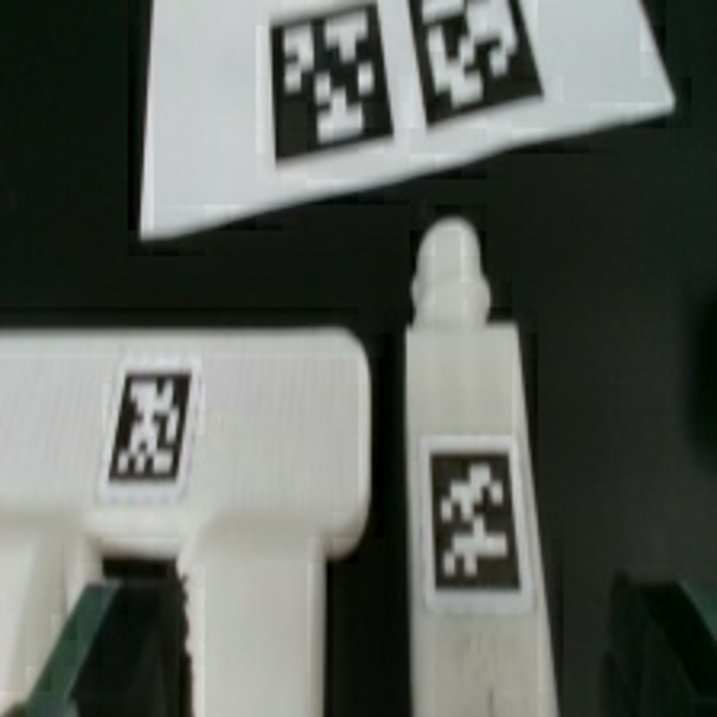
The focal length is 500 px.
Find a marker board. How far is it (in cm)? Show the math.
Location: (385, 97)
Opposite edges: (145, 120), (638, 120)
Size in pixels = 638 - 145 = 493 px
True size ~ 19.8 cm
Distance = focal length * true size / size in pixels = 500 * 19.8 / 493 = 20.1 cm
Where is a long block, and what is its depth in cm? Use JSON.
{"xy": [468, 449], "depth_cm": 12.9}
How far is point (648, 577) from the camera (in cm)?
14.6
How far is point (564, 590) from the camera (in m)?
0.15
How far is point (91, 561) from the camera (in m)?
0.14
